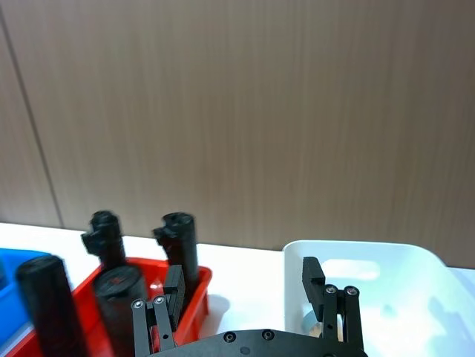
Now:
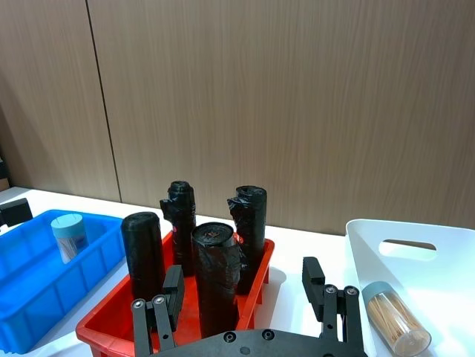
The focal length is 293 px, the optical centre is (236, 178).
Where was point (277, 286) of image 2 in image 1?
[218, 317]
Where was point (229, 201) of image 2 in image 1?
[155, 231]
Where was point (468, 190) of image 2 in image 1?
[412, 198]
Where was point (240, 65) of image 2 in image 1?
[173, 80]
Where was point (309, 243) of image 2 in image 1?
[260, 263]
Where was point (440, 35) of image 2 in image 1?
[370, 44]
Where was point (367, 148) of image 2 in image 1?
[310, 161]
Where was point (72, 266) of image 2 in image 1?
out of view
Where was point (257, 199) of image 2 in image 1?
[184, 229]
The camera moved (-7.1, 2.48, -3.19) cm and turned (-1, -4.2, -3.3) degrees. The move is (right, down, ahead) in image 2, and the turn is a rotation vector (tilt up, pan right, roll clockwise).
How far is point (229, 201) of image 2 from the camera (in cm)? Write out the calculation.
Match in image 1: (155, 231)
Lens distortion: small
Without the rotation = (155, 231) rotated by (1, 4.2, 3.3) degrees = (175, 221)
Shift in x = 175 − 229 = -54 px
Pixels from centre = 175 − 236 = -61 px
Depth = (focal length × move right − pixels from centre × move ahead) ÷ shift = (293 × (-7.1) − (-61) × (-3.19)) ÷ (-54) = (-2080.3 − 194.59) ÷ (-54) = -2274.89 ÷ (-54) = 42.1 cm
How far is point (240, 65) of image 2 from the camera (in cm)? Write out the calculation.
Match in image 1: (173, 80)
Lens distortion: small
Without the rotation = (173, 80) rotated by (1, 4.2, 3.3) degrees = (201, 73)
Shift in x = 201 − 240 = -39 px
Pixels from centre = 201 − 236 = -35 px
Depth = (focal length × move right − pixels from centre × move ahead) ÷ shift = (293 × (-7.1) − (-35) × (-3.19)) ÷ (-39) = (-2080.3 − 111.65) ÷ (-39) = -2191.95 ÷ (-39) = 56.2 cm
